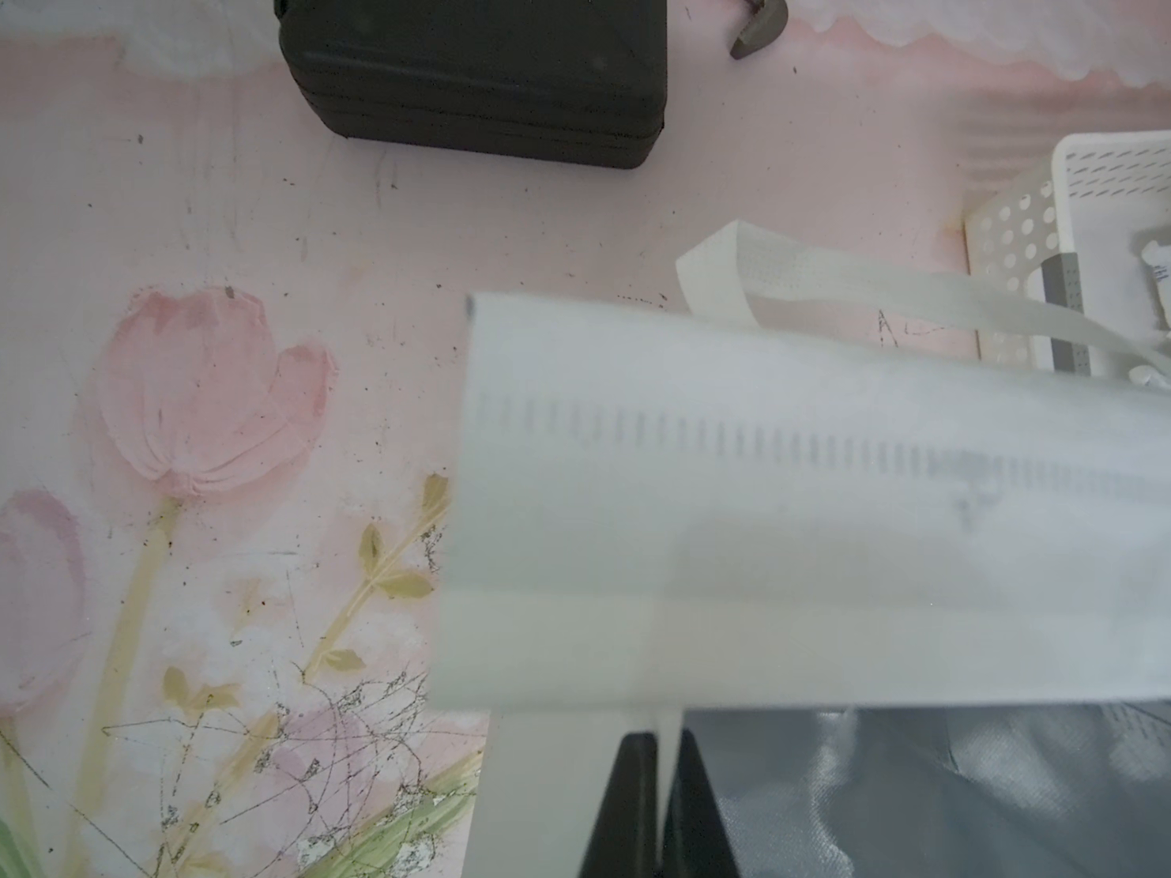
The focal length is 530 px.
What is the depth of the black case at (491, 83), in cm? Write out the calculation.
Physical size ~ 18.2 cm
Edge pixels: (298, 83), (665, 83)
Size in pixels = 665 - 298 = 367 px
Distance = focal length * physical size / size in pixels = 530 * 18.2 / 367 = 26.3 cm
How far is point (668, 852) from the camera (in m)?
0.071
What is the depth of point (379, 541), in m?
0.303
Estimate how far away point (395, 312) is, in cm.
30.9
